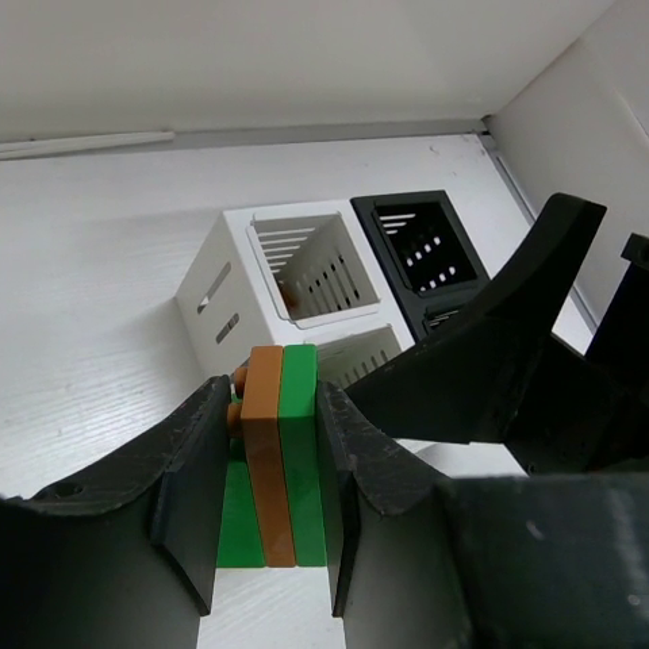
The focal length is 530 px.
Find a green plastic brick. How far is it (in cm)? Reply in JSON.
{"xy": [302, 357], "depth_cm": 14.8}
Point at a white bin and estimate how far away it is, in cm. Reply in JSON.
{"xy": [248, 277], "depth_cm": 33.4}
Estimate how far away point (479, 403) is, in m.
0.20
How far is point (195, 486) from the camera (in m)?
0.09
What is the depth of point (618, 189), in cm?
71.4
